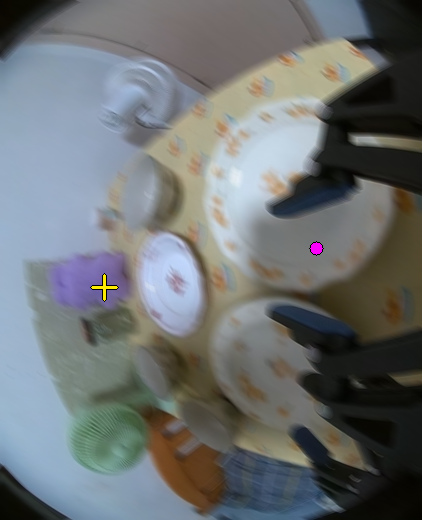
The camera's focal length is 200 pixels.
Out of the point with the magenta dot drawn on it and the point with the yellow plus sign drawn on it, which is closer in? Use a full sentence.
Measured from the camera, the closer of the point with the magenta dot drawn on it and the point with the yellow plus sign drawn on it is the point with the magenta dot drawn on it.
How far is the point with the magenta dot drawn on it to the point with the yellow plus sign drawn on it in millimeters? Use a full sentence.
As the crow flies, the point with the magenta dot drawn on it to the point with the yellow plus sign drawn on it is 445 millimetres.
